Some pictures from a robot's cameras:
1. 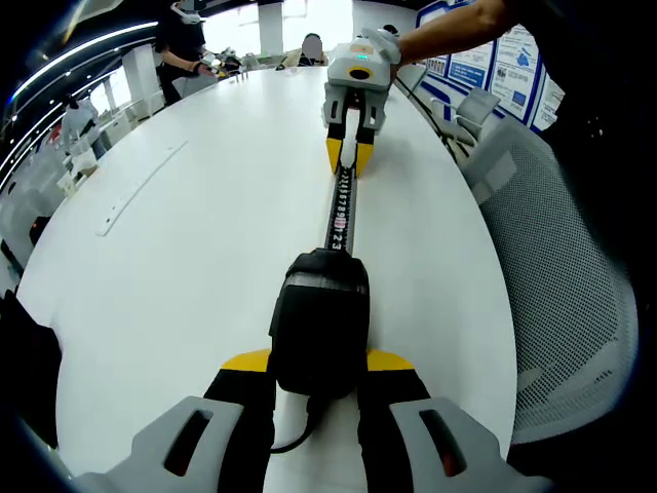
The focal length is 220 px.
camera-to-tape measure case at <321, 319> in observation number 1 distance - 3.4 inches
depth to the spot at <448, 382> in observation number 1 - 5.5 inches
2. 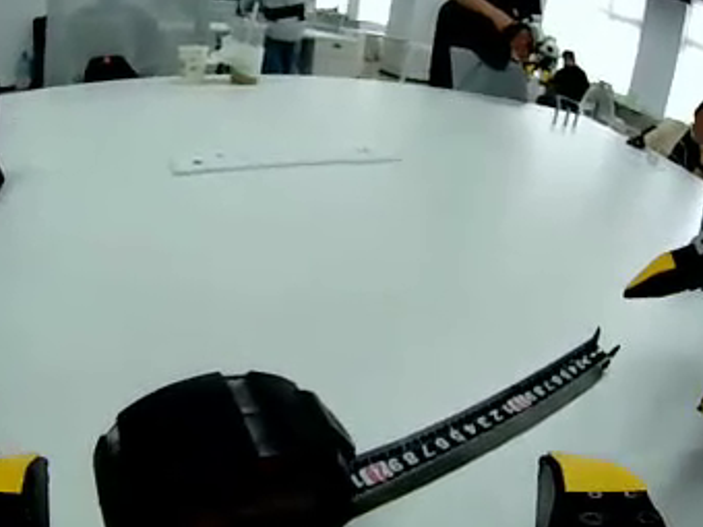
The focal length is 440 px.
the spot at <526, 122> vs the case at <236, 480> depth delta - 40.0 inches
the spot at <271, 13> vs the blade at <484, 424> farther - the spot at <271, 13>
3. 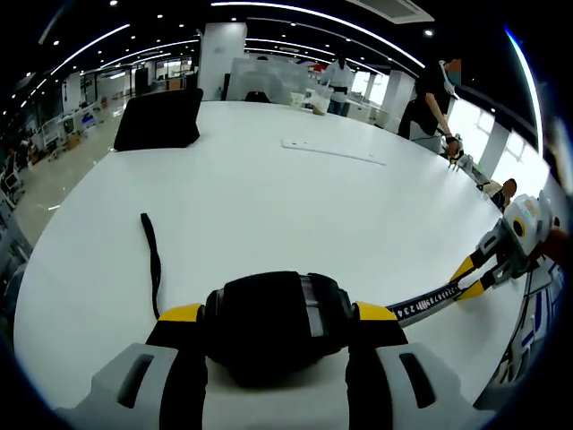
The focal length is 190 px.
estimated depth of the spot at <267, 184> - 11.4 inches
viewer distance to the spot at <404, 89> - 148.4 inches
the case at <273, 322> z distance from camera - 2.7 inches
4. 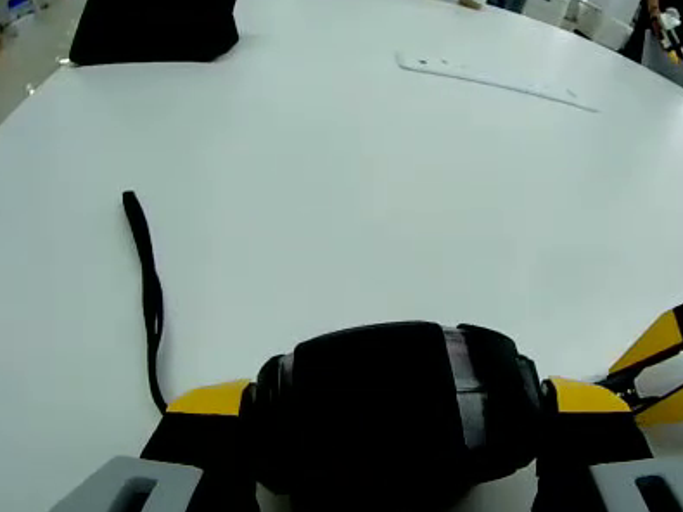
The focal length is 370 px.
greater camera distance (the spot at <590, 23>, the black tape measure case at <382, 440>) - the spot at <590, 23>
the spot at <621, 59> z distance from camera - 29.3 inches
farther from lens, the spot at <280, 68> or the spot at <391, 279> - the spot at <280, 68>
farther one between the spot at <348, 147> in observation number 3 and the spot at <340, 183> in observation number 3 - the spot at <348, 147> in observation number 3
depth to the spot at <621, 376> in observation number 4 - 5.9 inches
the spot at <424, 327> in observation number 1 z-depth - 6.7 inches
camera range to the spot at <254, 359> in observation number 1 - 3.7 inches
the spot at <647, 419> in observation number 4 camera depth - 4.9 inches
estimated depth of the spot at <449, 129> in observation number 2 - 32.9 inches
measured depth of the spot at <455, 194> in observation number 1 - 11.1 inches
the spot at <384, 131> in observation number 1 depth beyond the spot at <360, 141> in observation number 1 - 5.5 inches
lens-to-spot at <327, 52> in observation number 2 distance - 132.0 inches
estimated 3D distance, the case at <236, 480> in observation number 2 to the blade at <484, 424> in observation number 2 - 6.3 inches
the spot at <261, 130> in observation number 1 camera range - 15.5 inches
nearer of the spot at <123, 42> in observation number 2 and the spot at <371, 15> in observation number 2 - the spot at <123, 42> in observation number 2
